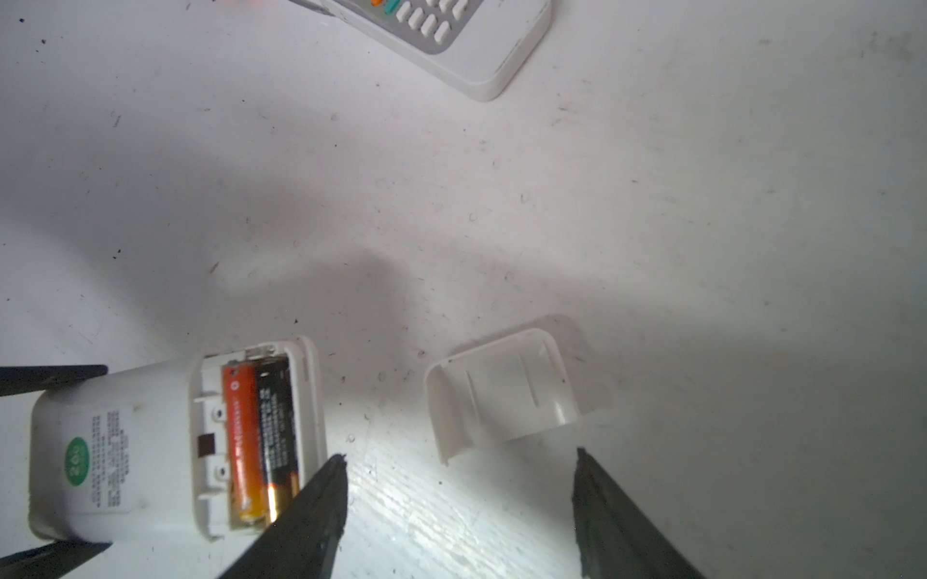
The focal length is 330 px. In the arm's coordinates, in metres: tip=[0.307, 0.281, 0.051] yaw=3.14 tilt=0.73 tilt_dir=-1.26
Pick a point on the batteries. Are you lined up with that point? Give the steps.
Batteries: at (261, 435)
Spot straight below the gripper: (484, 440)
Error right in the picture ~ -0.056 m
Error up in the picture ~ 0.010 m
Picture right, in the arm's axes = (cos(yaw), sin(yaw)) = (cos(3.14), sin(3.14)) = (-1.000, 0.002)
Picture up, in the arm's axes = (-sin(yaw), cos(yaw)) = (-0.002, -1.000)
Move = error right * picture right + error up * picture up = -0.056 * (-1.000, 0.002) + 0.010 * (-0.002, -1.000) = (0.056, -0.010) m
New position = tip + move = (0.307, 0.281) + (0.056, -0.010) = (0.363, 0.271) m
Length of the move = sqrt(0.056**2 + (-0.010)**2) = 0.057 m
Lined up (within 0.02 m)? 0.057 >= 0.02, so no
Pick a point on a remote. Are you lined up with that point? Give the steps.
Remote: at (115, 451)
Spot straight below the gripper: (484, 440)
Error right in the picture ~ -0.111 m
Error up in the picture ~ 0.003 m
Picture right, in the arm's axes = (cos(yaw), sin(yaw)) = (cos(3.14), sin(3.14)) = (-1.000, 0.002)
Picture up, in the arm's axes = (-sin(yaw), cos(yaw)) = (-0.002, -1.000)
Move = error right * picture right + error up * picture up = -0.111 * (-1.000, 0.002) + 0.003 * (-0.002, -1.000) = (0.111, -0.003) m
New position = tip + move = (0.307, 0.281) + (0.111, -0.003) = (0.418, 0.278) m
Length of the move = sqrt(0.111**2 + (-0.003)**2) = 0.111 m
Lined up (within 0.02 m)? 0.111 >= 0.02, so no
